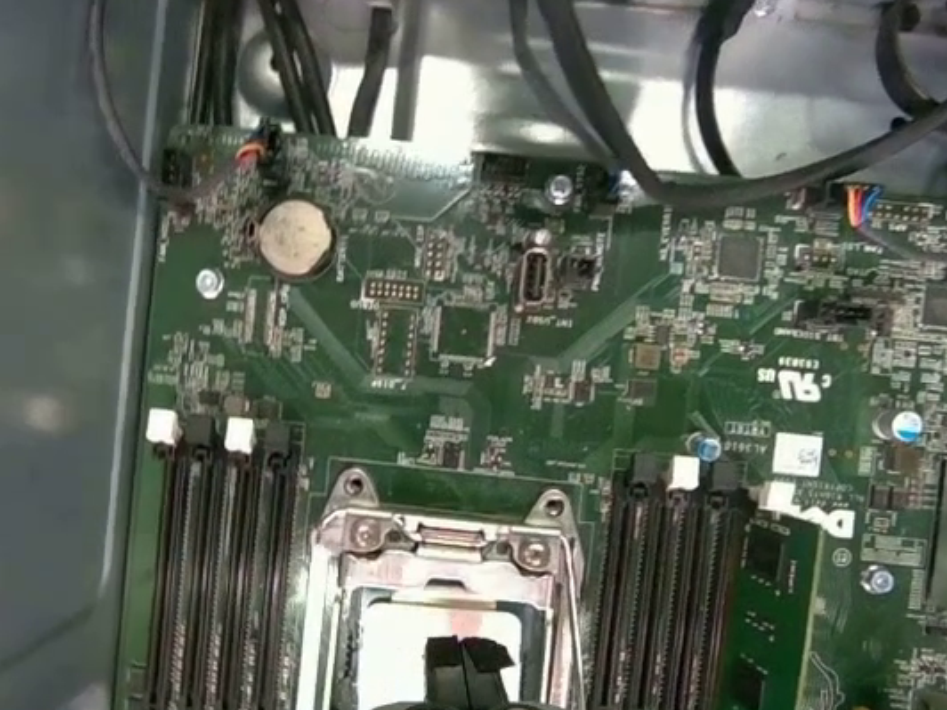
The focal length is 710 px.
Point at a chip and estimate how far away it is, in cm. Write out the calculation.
Position in the image: (737, 250)
Opposite edges: (738, 233), (738, 278)
Apparent span = 278 - 233 = 45 px
Actual span ≈ 1.2 cm
Depth = focal length * actual span / apparent span = 710 * 1.2 / 45 = 18.9 cm
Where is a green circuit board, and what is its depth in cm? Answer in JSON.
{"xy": [753, 328], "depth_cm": 19.6}
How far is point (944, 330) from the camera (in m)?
0.195
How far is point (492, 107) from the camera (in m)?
0.209
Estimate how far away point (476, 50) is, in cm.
20.9
